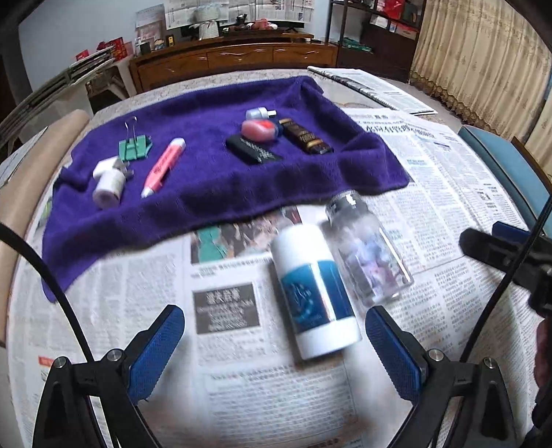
[INFO] lens-to-green binder clip at pixel 134,147 distance: 21.9 centimetres.
[INFO] lens-to-blue label at pixel 315,290 distance: 11.1 centimetres.
[INFO] lens-to-small white bottle at pixel 108,184 distance: 16.6 centimetres.
[INFO] lens-to-brown case at pixel 306,136 distance: 22.8 centimetres.
[INFO] lens-to-purple towel at pixel 212,188 distance: 15.4 centimetres.
